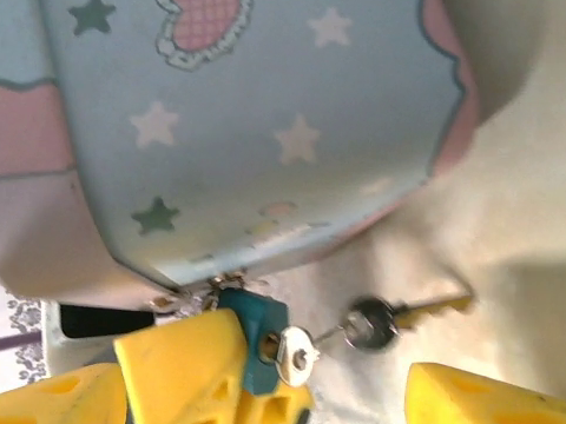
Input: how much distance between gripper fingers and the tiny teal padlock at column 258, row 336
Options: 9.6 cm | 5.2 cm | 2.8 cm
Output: 2.8 cm
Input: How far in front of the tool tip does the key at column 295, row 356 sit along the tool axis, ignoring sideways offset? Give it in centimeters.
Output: 2.1 cm
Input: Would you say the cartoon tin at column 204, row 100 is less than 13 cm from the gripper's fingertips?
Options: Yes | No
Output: Yes
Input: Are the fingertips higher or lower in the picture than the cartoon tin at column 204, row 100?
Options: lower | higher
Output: lower
